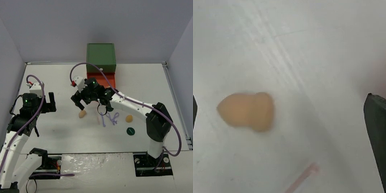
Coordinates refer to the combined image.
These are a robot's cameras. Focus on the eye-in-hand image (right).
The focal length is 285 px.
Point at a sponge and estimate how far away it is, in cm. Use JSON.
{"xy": [246, 110], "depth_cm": 26.7}
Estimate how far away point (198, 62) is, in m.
0.30
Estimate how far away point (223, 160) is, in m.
0.29
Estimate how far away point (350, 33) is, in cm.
30.9
